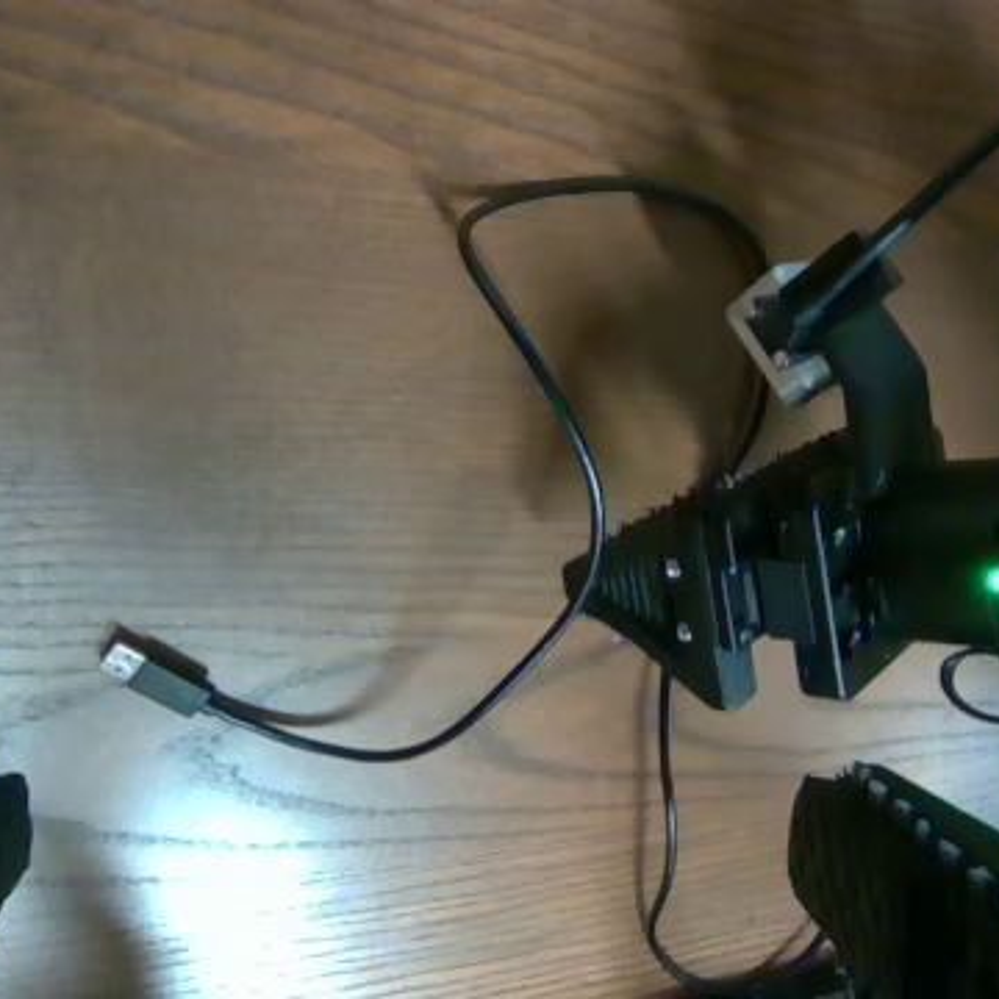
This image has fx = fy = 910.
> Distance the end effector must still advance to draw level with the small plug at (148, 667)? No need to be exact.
About 19 centimeters.
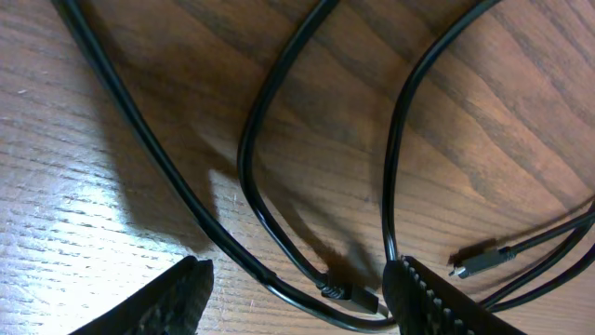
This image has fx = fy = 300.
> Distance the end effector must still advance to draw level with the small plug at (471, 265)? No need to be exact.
About 4 centimeters.
